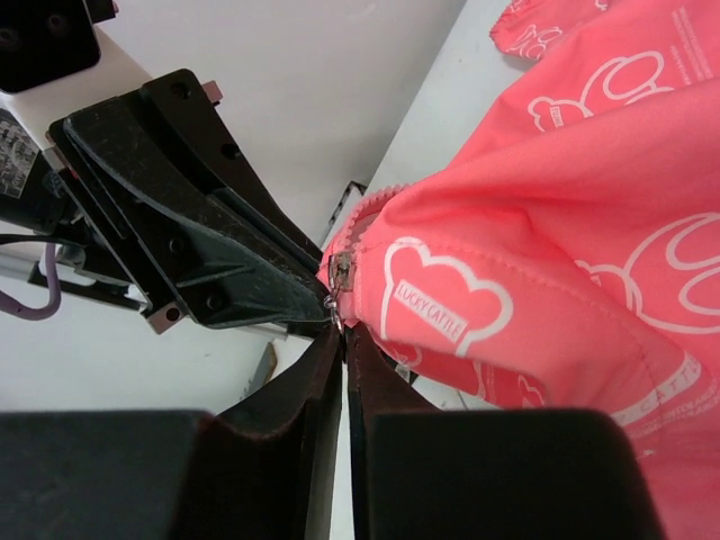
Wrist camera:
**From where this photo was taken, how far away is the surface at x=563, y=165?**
13.2 cm.

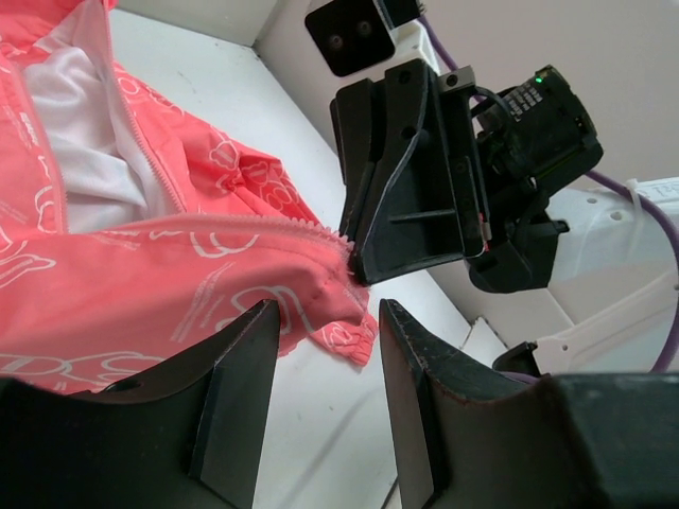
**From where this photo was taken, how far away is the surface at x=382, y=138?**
21.0 cm.

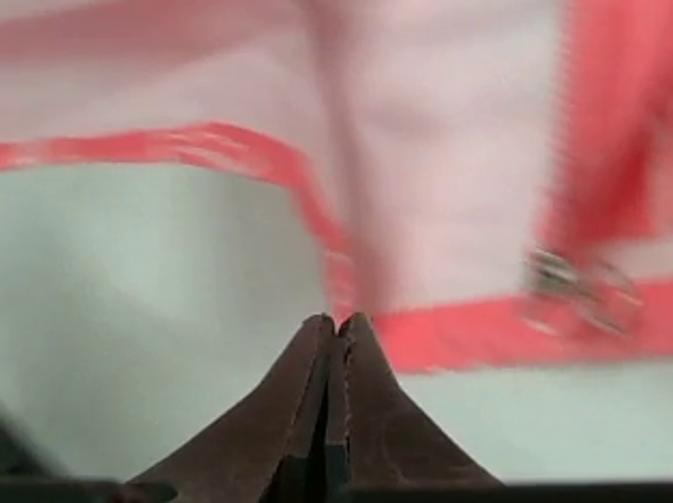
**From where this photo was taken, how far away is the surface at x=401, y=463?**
8.3 cm.

